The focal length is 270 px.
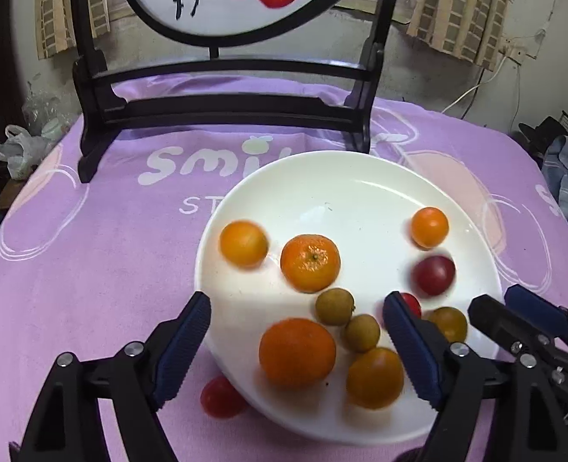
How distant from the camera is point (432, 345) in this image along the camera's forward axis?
0.244 ft

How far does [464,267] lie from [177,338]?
24.4cm

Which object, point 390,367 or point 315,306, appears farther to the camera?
point 315,306

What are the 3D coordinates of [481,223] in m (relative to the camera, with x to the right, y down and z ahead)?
(0.233, -0.008, 0.249)

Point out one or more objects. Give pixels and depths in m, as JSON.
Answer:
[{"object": "white plate", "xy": [344, 185], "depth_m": 0.255}, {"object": "blurred orange", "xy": [243, 243], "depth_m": 0.184}, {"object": "round painted screen", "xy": [232, 107], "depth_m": 0.285}, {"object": "red tomato", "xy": [221, 397], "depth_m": 0.134}]

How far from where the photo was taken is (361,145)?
26.8cm

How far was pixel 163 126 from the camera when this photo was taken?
29.3 cm

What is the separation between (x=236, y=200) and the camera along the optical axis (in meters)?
0.214

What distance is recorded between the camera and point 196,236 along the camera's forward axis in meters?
0.221

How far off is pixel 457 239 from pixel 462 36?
0.696m

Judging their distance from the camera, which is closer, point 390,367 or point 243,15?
point 390,367

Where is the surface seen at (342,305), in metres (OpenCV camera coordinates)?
(0.038, 0.049, 0.167)

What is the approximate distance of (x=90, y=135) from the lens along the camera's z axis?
0.840 feet

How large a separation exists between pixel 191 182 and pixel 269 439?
238 mm

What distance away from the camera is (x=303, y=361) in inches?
5.20

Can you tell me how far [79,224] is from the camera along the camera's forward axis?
8.62 inches

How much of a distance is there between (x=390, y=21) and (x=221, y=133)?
238 millimetres
